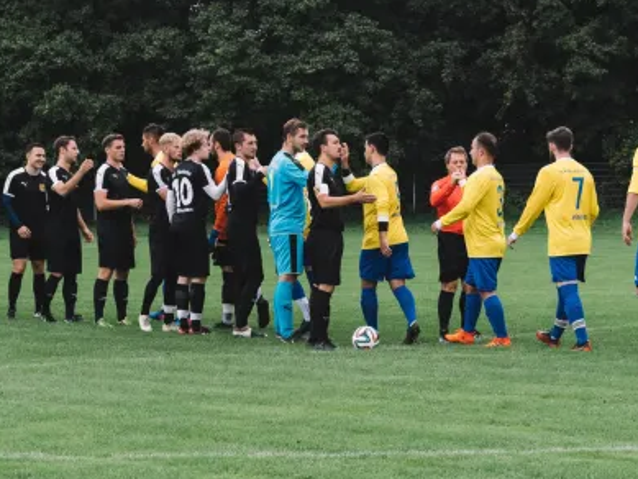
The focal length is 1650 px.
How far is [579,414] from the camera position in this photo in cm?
1092

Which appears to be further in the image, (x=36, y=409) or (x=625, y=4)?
(x=625, y=4)

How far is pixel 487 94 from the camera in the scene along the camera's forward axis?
51.8 m

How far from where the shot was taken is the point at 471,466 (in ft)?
29.8

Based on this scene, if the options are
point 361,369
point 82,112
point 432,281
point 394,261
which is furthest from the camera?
point 82,112

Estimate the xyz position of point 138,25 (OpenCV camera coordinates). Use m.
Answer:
(-5.59, -6.63, 50.84)

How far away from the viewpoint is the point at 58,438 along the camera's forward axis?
1002cm

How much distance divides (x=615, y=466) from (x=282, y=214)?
7.64m

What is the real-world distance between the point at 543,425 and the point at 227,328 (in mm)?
7657

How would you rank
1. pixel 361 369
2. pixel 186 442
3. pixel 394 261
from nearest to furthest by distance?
pixel 186 442
pixel 361 369
pixel 394 261

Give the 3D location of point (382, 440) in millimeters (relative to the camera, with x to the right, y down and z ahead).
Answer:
(383, 1205, 9928)

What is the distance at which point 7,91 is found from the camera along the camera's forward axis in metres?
48.8

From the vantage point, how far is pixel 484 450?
9.58 meters

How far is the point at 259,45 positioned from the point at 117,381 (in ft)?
120

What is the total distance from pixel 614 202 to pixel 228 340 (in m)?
35.6

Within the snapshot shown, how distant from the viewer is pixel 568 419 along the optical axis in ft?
35.1

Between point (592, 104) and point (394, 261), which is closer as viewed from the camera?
point (394, 261)

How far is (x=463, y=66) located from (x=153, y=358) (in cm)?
3742

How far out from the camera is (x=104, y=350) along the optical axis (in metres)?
15.4

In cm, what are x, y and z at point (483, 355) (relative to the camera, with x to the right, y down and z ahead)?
(145, 102, 1464)

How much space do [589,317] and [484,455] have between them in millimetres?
9460

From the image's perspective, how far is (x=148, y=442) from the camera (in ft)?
32.4

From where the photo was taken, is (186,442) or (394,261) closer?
(186,442)
